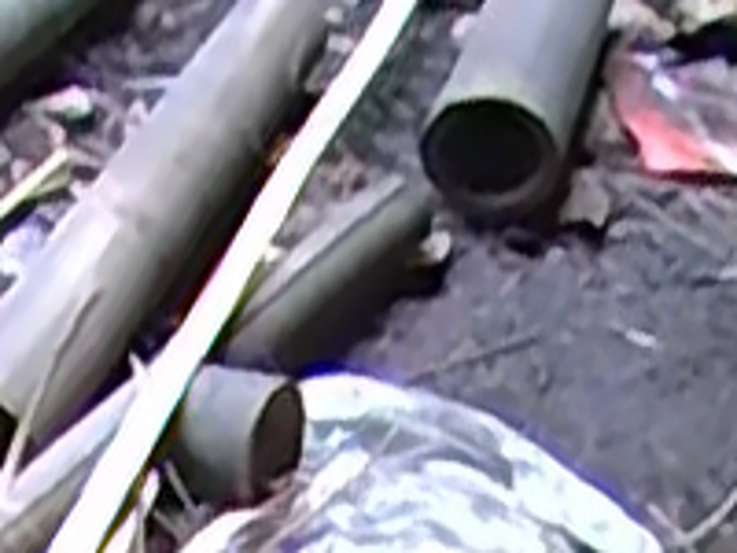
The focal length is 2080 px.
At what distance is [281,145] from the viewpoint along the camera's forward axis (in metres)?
1.263

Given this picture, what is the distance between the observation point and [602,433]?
1060 millimetres

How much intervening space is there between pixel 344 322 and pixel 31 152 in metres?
0.258

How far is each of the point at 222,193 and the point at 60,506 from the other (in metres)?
0.290

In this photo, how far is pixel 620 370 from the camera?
44.25 inches

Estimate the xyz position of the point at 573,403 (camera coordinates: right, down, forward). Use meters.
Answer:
(0.108, 0.067, 1.092)

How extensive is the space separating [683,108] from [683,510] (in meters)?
0.445

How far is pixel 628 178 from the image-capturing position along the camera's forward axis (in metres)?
1.320

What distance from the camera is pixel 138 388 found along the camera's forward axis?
0.996m

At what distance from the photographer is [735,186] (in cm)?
133.6

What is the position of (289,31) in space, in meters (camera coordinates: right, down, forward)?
(-0.050, -0.155, 1.335)

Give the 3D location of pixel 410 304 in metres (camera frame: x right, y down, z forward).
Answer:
(0.024, 0.016, 1.179)

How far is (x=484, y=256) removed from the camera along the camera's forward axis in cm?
121.1

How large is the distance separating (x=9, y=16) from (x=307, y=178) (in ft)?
0.731

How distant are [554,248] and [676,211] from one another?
0.350 ft

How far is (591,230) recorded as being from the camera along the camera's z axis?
1.247m

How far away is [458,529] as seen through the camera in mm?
995
